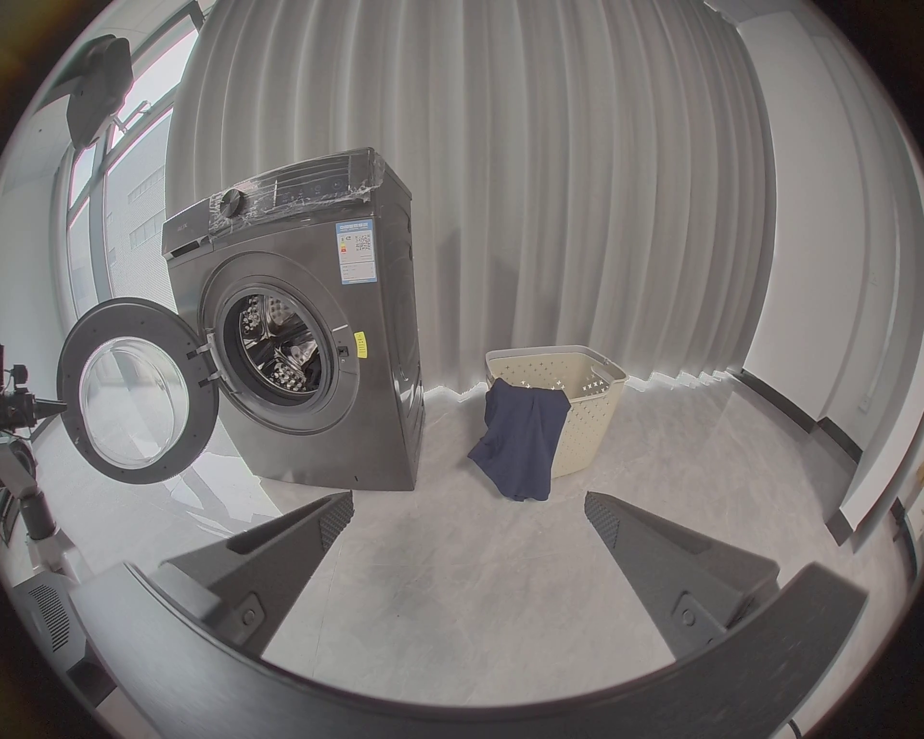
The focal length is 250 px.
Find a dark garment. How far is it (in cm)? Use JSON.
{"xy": [524, 419], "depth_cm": 53.7}
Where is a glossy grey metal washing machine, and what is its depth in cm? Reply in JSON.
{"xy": [290, 268], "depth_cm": 40.0}
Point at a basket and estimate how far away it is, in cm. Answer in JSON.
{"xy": [588, 378], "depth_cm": 79.4}
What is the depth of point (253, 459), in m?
0.636
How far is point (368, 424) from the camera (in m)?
0.563
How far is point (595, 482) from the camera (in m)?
0.707
